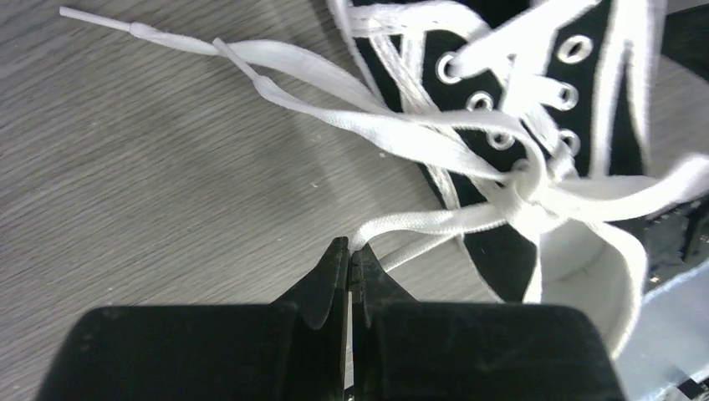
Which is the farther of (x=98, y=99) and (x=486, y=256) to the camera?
(x=486, y=256)

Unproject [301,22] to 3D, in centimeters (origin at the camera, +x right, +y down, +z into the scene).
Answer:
(-1.9, -6.4, 12.9)

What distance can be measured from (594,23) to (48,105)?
17.9 cm

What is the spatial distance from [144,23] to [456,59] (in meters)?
0.10

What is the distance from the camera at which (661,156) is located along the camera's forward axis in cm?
25.0

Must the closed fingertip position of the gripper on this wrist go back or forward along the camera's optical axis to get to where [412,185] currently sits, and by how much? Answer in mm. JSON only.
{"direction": "forward", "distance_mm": 38}

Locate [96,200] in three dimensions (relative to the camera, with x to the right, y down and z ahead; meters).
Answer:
(-0.099, 0.000, 0.138)

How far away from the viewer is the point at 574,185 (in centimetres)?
12.1

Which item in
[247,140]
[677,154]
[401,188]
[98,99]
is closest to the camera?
[98,99]

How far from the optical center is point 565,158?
0.13 m

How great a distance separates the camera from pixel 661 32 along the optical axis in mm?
164

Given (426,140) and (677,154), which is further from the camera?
(677,154)

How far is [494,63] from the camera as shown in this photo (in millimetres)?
119

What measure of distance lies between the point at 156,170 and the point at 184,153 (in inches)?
0.50

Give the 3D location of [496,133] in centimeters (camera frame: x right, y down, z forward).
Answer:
(4.9, -2.3, 12.3)

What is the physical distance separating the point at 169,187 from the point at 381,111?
0.296ft

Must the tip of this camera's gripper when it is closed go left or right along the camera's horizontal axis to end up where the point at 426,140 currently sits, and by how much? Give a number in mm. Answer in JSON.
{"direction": "right", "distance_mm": 28}

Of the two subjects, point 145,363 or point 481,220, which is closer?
point 145,363

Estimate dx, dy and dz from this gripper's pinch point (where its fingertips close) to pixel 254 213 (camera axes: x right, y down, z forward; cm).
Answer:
(-4.2, -1.3, 1.5)

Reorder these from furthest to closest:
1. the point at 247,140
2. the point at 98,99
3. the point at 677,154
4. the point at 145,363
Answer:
the point at 677,154 > the point at 247,140 > the point at 98,99 > the point at 145,363

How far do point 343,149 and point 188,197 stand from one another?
0.07 metres

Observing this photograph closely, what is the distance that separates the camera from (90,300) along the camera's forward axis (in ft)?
0.53

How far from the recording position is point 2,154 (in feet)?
0.39

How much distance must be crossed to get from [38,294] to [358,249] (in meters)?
0.14

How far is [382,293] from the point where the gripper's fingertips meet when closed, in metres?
0.06

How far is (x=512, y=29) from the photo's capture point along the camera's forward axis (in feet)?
0.37

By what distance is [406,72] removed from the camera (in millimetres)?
123
